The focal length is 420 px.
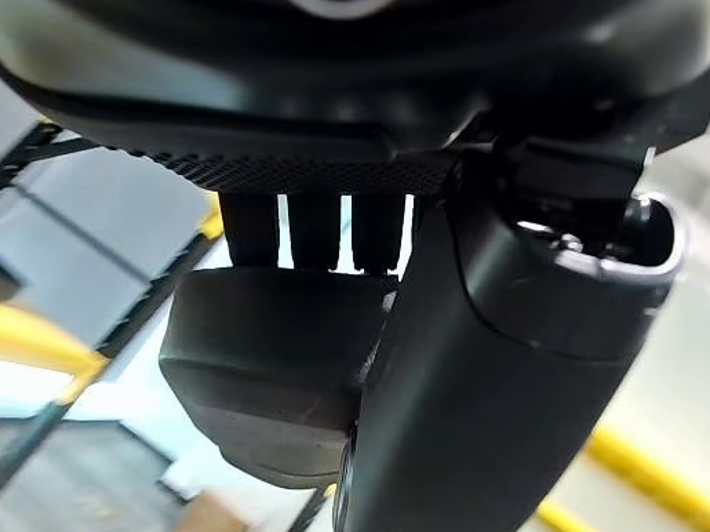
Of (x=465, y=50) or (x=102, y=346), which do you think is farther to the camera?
(x=102, y=346)

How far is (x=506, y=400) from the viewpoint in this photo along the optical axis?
68mm

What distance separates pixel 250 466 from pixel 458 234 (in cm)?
10.8

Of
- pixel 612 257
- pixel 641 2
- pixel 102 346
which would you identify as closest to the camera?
pixel 641 2

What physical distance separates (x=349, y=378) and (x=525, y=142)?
6.1 centimetres

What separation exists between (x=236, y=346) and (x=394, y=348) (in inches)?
1.72

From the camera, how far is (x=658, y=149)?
7.2 centimetres

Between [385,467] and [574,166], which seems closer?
[574,166]

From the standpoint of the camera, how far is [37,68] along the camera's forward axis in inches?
2.12

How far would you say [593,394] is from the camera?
65 millimetres

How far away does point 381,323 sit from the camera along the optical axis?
0.326ft

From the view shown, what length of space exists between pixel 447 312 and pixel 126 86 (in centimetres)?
5.5

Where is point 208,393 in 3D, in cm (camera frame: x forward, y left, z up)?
(10.2, 3.6, -3.1)

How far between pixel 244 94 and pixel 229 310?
0.065 m

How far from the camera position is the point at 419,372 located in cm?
7.2

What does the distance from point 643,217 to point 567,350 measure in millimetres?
25

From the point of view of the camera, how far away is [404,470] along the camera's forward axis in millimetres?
80

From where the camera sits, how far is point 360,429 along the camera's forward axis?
0.088 m

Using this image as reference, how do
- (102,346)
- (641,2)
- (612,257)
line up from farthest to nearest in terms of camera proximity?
1. (102,346)
2. (612,257)
3. (641,2)

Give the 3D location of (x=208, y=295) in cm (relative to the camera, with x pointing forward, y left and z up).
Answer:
(11.0, 3.8, -0.8)

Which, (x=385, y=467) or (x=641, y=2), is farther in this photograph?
(x=385, y=467)

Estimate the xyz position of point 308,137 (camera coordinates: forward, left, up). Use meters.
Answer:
(0.057, 0.006, 0.017)

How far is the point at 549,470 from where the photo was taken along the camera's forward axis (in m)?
0.074
